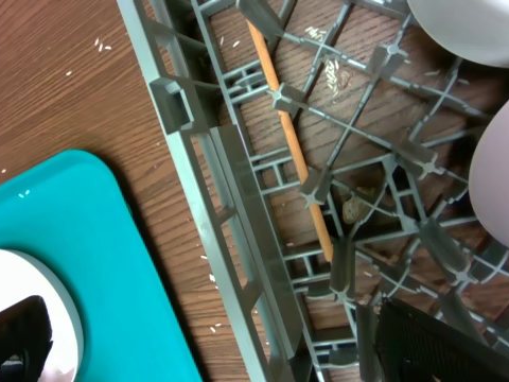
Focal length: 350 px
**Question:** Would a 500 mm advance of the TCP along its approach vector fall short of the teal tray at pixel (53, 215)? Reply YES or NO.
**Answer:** NO.

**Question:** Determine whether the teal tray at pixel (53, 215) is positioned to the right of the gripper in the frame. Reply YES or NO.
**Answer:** NO.

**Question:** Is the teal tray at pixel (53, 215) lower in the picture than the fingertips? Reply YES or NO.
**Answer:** NO.

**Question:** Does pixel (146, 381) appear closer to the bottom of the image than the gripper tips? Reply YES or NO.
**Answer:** YES.

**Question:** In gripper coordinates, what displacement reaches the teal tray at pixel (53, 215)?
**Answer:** Left by 169 mm / down by 105 mm / forward by 244 mm.

